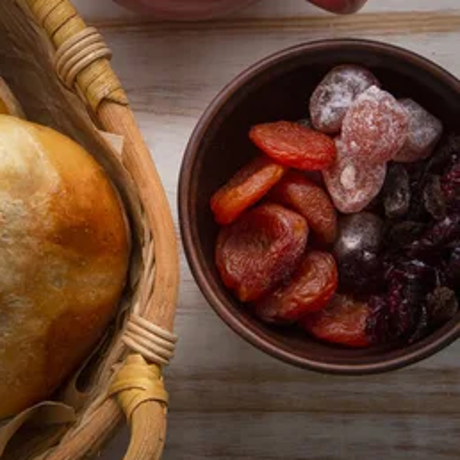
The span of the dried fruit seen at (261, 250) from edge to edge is 34 millimetres.
